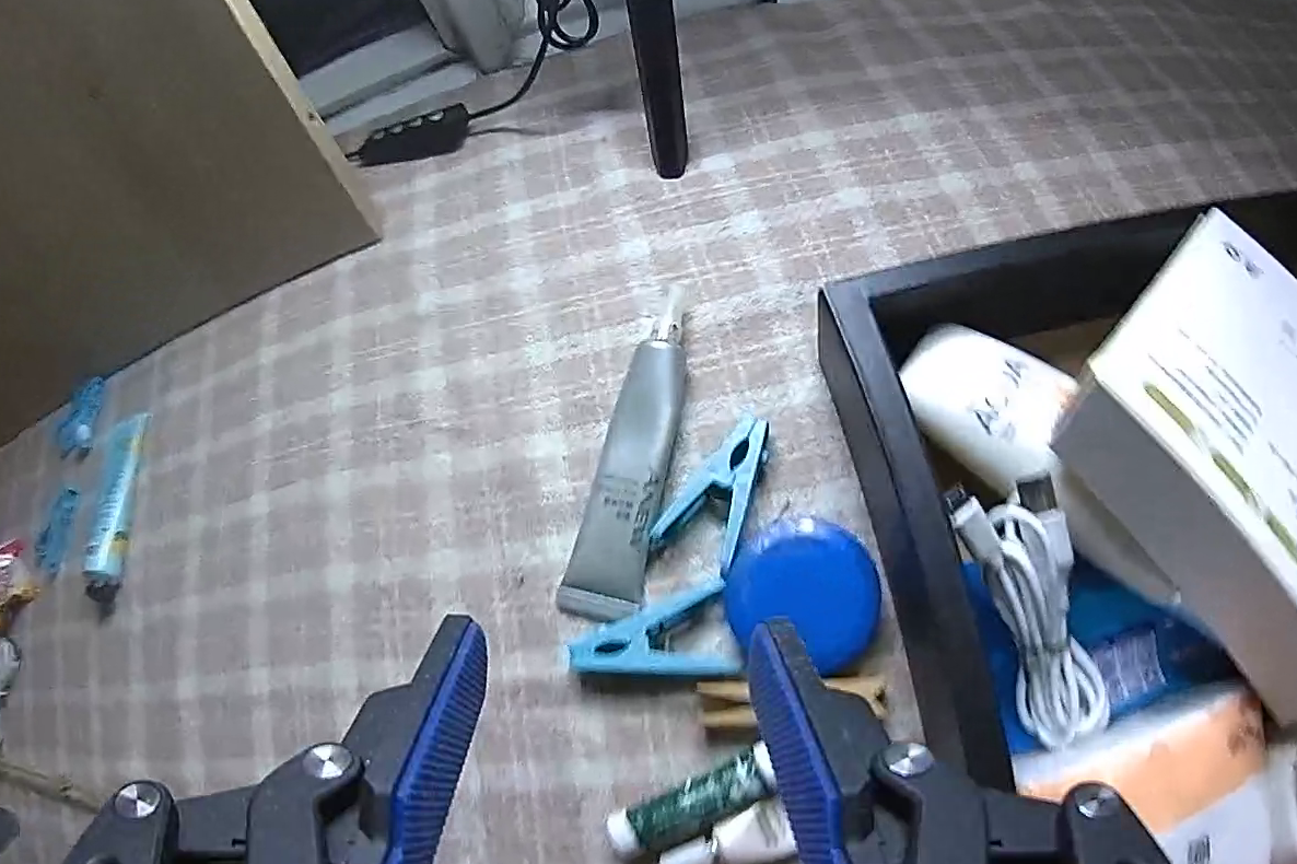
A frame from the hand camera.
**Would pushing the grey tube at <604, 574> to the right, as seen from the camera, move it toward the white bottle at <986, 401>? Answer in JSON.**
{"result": "yes"}

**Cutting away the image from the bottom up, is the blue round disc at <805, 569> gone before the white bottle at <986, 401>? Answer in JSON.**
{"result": "yes"}

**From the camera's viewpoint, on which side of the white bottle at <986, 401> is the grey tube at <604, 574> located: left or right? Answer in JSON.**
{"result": "left"}

